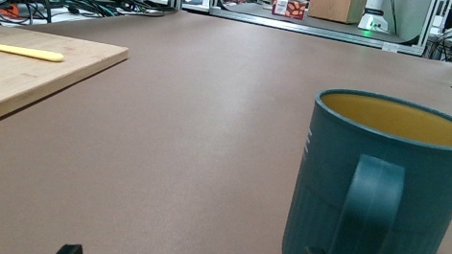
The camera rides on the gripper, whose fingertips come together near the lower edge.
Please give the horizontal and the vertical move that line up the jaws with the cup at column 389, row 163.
right: 8.0 centimetres, then up: 4.2 centimetres

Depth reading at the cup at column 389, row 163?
~15.1 centimetres

